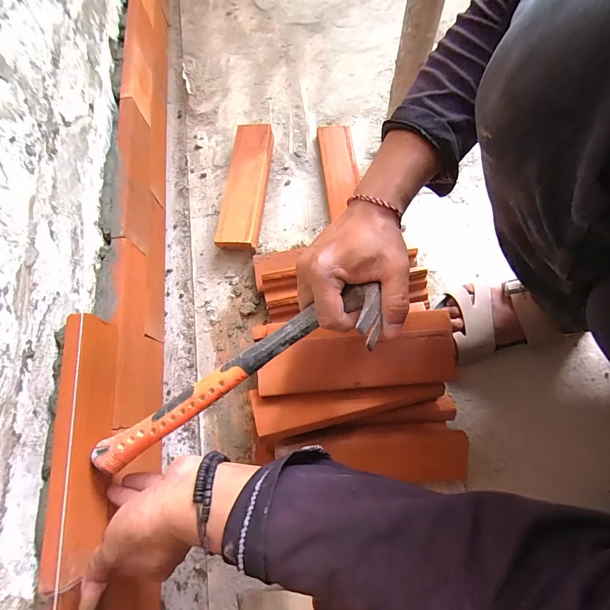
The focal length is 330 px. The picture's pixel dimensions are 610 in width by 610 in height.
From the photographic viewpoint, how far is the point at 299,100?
621 millimetres

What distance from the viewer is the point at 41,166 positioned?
13.08 inches

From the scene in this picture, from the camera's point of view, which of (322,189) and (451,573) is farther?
(322,189)

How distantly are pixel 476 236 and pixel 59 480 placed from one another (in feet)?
2.006

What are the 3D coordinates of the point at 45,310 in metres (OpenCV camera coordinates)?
(-0.247, 0.005, 0.316)

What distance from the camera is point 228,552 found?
22.3 centimetres

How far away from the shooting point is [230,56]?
660mm

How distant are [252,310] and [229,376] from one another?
206mm

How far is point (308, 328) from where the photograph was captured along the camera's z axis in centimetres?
29.5

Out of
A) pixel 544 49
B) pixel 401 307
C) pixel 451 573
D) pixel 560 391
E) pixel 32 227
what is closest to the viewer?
pixel 544 49

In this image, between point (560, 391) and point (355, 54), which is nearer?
point (560, 391)

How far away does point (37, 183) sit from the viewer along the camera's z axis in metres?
0.324

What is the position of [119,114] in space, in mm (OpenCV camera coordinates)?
(-265, -272, 476)

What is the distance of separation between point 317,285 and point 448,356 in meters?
0.213

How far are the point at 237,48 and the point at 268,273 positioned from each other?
51.3 cm

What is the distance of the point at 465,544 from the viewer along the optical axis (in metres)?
0.196

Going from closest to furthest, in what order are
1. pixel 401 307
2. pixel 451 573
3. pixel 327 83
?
pixel 451 573 < pixel 401 307 < pixel 327 83

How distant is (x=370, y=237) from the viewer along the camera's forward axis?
270 mm

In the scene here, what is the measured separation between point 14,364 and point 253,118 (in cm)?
54.2

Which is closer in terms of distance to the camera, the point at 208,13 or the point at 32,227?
the point at 32,227

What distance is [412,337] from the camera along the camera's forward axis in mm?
394

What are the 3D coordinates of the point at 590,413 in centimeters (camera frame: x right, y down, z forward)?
(38.6, 14.7, 45.1)

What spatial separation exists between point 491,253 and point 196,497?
1.709 feet
